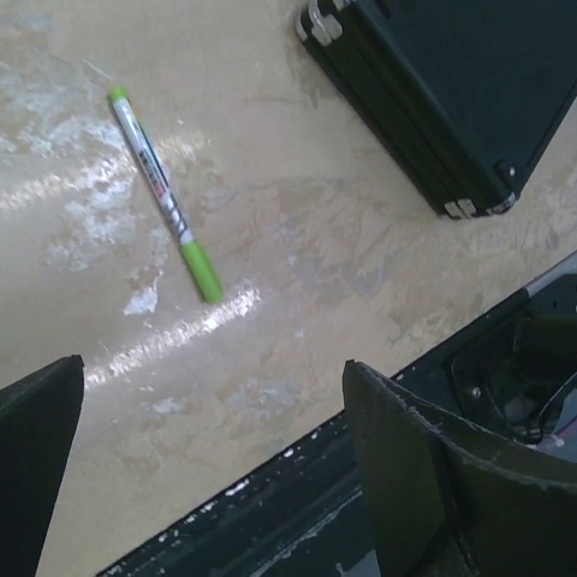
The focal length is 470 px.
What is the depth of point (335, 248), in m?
0.351
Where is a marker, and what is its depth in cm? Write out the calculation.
Location: (208, 281)
Edges: (112, 89), (218, 301)
Size in pixels = sqrt((218 - 112)**2 + (301 - 89)**2) = 237 px
True size ~ 14.3 cm
Depth = focal length * true size / size in pixels = 470 * 14.3 / 237 = 28.4 cm
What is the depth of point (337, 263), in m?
0.352
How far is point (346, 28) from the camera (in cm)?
29.5
